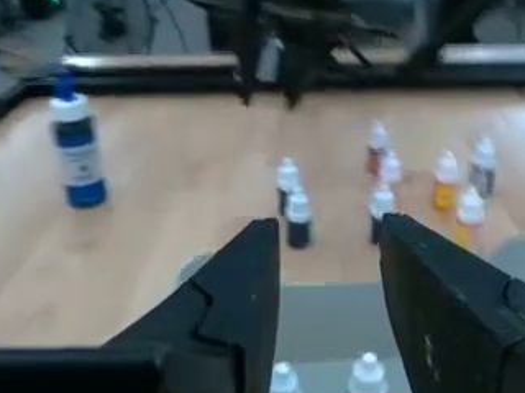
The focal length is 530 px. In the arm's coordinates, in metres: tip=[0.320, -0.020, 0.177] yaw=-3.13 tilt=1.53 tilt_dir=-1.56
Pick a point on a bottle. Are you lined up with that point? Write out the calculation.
Bottle: at (69, 107)
Going straight down, the gripper lands: below the image
Error right in the image ≈ -0.175 m
Error up in the image ≈ 0.298 m
Image right, in the arm's axes = (cos(yaw), sin(yaw)) = (cos(-3.13), sin(-3.13)) = (-1.000, -0.012)
Image up, in the arm's axes = (-sin(yaw), cos(yaw)) = (0.012, -1.000)
Move = error right × image right + error up × image up = -0.175 × (-1.000, -0.012) + 0.298 × (0.012, -1.000) = (0.179, -0.296) m
New position = tip + move = (0.320, -0.020) + (0.179, -0.296) = (0.499, -0.316) m
Length of the move = √(0.179² + (-0.296)²) = 0.346 m
Lined up (within 0.02 m)? 0.346 ≥ 0.02, so no
